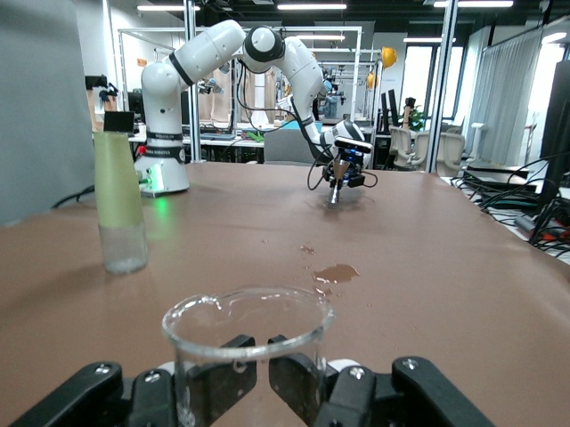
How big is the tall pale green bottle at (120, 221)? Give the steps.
Actual size ≈ 23.5 cm
Edges: (110, 133), (127, 272)
Apparent size = √((127 − 110)² + (272 − 133)²) = 140 px
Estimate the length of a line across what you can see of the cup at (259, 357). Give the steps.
Actual size ≈ 4.4 cm
Edges: (176, 357), (322, 357)
Apparent size = 322 − 176 = 146 px
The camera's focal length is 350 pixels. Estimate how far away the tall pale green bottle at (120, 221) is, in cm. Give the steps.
Depth = focal length × actual size / apparent size = 350 × 23.5 / 140 = 58.8 cm
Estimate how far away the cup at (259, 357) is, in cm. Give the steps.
Depth = focal length × actual size / apparent size = 350 × 4.4 / 146 = 10.5 cm
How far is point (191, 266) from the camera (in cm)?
63.0
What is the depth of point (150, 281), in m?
0.571
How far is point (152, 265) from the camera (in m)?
0.625
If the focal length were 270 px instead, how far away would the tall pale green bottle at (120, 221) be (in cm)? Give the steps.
Depth = focal length × actual size / apparent size = 270 × 23.5 / 140 = 45.3 cm
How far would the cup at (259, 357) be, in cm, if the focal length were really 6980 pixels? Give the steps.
Depth = focal length × actual size / apparent size = 6980 × 4.4 / 146 = 210.4 cm
